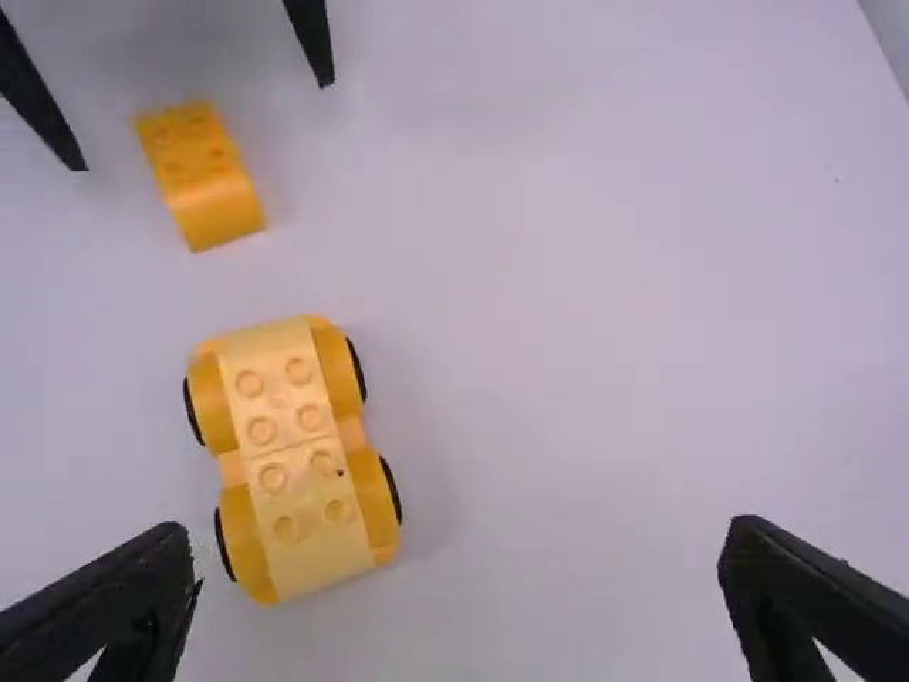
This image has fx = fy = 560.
How far would the fingers have to move in a straight line to touch the wheel at x=387, y=469 in centimeters?
Answer:
About 11.2 centimetres.
Check whether the curved yellow plastic block at x=200, y=174 sits less than 40 centimetres away from the jaw tips.
Answer:
Yep.
